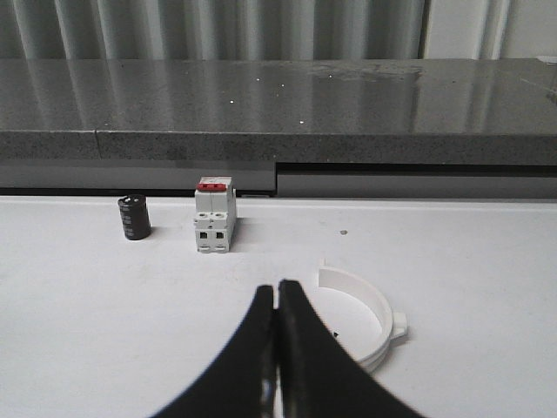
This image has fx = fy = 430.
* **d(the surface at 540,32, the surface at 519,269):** 81.0cm
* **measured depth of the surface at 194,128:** 56.1cm
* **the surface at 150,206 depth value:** 57.5cm
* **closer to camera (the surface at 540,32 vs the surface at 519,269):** The surface at 519,269
